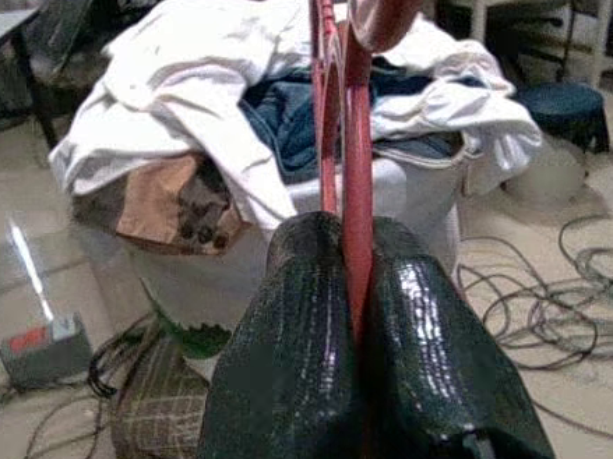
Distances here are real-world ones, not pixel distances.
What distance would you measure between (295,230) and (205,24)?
48.2cm

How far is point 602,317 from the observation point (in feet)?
3.771

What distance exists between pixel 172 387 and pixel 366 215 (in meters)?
0.565

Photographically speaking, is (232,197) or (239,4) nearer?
(232,197)

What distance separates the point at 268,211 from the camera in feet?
1.211

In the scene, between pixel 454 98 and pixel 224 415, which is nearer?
pixel 224 415

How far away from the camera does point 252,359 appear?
0.211 feet

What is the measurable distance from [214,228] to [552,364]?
34.67 inches

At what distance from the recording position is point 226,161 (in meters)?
0.381

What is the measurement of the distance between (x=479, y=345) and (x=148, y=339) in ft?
2.056

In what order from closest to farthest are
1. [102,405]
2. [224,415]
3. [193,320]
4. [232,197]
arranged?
[224,415] < [232,197] < [193,320] < [102,405]

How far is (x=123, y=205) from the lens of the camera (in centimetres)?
39.2

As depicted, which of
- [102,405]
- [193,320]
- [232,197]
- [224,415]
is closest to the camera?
[224,415]

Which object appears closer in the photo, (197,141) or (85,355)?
(197,141)

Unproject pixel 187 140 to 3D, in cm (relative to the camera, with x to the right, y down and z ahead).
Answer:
(-8.5, -6.4, 40.0)

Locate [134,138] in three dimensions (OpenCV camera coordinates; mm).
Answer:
(-125, -66, 406)

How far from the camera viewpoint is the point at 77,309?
1.313m

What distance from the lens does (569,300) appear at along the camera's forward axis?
119.5 centimetres

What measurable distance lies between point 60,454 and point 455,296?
1.081m

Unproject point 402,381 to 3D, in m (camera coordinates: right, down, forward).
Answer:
(0.010, 0.016, 0.062)

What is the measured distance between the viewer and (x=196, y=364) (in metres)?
0.558

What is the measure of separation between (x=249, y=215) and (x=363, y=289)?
31.3 cm

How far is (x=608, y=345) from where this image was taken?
109.4cm
